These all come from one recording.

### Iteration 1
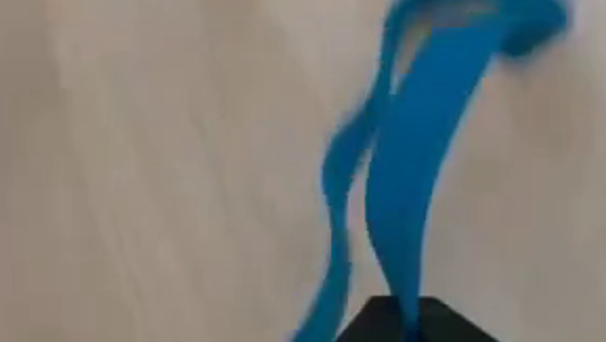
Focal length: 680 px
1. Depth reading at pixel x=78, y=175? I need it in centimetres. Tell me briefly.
Roughly 19.6cm.

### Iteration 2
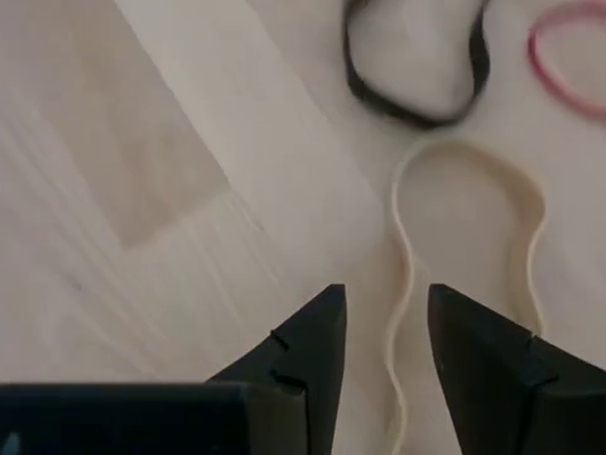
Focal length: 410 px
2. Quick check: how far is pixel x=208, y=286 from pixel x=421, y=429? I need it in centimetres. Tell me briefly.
Just about 9.7cm.

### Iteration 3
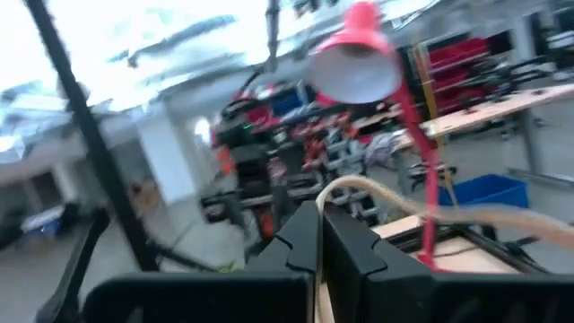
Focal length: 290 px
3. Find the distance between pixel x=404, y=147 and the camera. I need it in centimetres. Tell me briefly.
Looks like 226.0cm.
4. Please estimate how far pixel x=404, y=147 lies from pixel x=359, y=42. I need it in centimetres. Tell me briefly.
About 202.9cm apart.
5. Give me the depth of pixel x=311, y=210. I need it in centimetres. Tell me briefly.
I'd estimate 9.7cm.

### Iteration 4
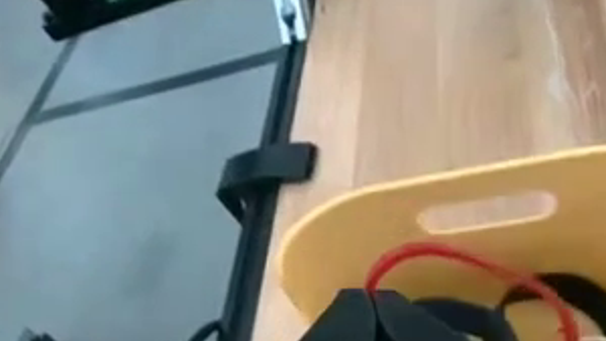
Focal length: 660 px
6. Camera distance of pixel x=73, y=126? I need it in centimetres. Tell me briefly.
The depth is 214.0cm.
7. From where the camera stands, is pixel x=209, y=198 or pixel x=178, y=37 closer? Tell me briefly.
I'd say pixel x=209, y=198.
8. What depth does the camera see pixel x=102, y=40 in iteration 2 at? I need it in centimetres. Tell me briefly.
I'd say 17.5cm.
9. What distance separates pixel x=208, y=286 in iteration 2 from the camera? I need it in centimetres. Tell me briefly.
Looks like 16.2cm.
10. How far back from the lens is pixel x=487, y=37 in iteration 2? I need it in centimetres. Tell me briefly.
The depth is 16.1cm.
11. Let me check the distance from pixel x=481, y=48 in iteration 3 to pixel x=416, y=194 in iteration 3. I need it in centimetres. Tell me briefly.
Around 261.4cm.
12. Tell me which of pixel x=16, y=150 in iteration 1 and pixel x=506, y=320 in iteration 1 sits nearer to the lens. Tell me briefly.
That would be pixel x=506, y=320 in iteration 1.
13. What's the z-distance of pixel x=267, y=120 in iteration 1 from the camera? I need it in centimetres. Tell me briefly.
19.2cm from the camera.
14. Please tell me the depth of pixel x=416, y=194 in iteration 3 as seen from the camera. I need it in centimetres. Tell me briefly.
Approximately 293.5cm.
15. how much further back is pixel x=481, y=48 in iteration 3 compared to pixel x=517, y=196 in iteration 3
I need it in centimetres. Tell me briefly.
About 196.4cm.
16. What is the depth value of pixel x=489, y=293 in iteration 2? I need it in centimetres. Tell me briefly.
The depth is 15.2cm.
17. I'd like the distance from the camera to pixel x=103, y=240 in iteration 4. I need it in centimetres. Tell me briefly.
Pixel x=103, y=240 in iteration 4 sits about 168.5cm away.
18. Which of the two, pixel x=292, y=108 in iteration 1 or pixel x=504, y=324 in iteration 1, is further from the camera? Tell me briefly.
Probably pixel x=292, y=108 in iteration 1.
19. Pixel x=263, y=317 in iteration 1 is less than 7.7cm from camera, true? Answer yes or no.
No
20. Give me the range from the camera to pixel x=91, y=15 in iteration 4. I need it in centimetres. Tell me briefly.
Roughly 60.4cm from the viewpoint.
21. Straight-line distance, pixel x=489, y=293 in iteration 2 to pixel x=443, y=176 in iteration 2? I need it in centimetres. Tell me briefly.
It comes to 4.9cm.
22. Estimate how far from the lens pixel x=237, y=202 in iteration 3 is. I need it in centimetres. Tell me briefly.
45.3cm.
